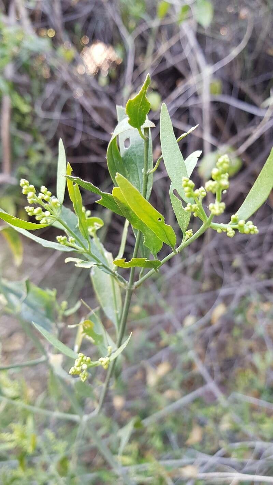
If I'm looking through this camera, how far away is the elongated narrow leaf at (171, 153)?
17.4 centimeters
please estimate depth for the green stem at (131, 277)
20.2 centimeters
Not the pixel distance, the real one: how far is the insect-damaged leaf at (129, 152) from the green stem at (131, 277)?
6.3 centimeters
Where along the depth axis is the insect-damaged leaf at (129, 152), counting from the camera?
20.4 centimeters
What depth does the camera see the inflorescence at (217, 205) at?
15.9 centimeters
